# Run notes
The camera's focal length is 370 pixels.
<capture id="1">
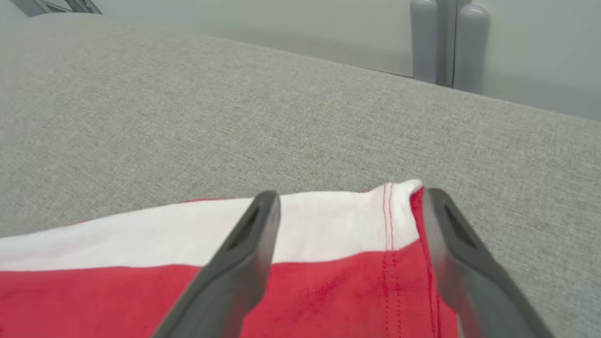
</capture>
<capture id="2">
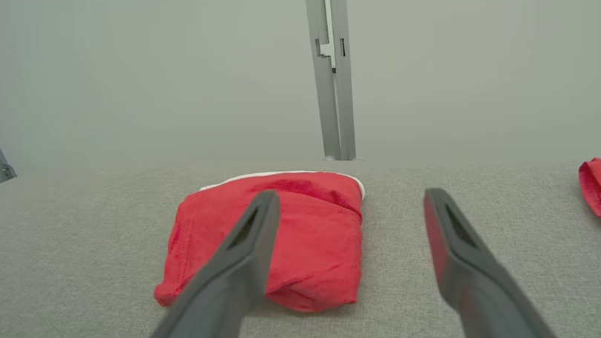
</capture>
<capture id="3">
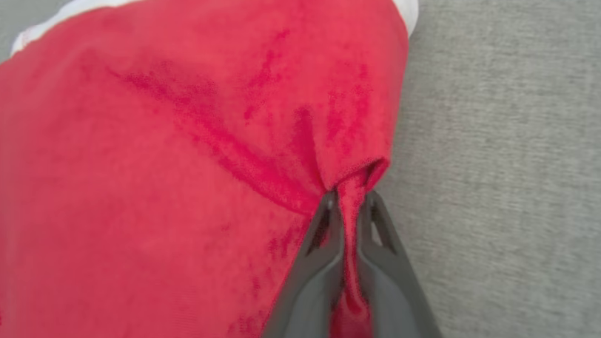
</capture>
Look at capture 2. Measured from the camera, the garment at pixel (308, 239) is 28.9 cm away.
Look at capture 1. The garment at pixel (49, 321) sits 19.2 cm from the camera.
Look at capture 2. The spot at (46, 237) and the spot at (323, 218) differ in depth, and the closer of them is the spot at (323, 218).
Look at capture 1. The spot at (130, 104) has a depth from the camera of 30.6 cm.
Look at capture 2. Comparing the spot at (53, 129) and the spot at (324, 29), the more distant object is the spot at (53, 129).
